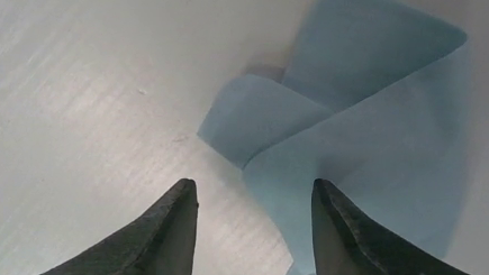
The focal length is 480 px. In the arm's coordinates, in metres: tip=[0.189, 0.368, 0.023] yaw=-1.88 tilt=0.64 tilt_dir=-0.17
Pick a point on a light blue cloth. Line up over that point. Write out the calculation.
Light blue cloth: at (359, 120)
Going straight down, the gripper lands at: (258, 170)
Error right in the picture ≈ 0.033 m
Error up in the picture ≈ 0.018 m
Picture right, in the arm's axes = (cos(yaw), sin(yaw)) = (cos(-1.88), sin(-1.88)) = (-0.304, -0.953)
Picture up, in the arm's axes = (-sin(yaw), cos(yaw)) = (0.953, -0.304)
Move = error right · picture right + error up · picture up = 0.033 · (-0.304, -0.953) + 0.018 · (0.953, -0.304) = (0.007, -0.037) m
Target = tip + move = (0.189, 0.368) + (0.007, -0.037) = (0.196, 0.331) m
Length of the move = √(0.007² + (-0.037)²) = 0.038 m
Already lined up (within 0.02 m)? 0.038 ≥ 0.02, so no
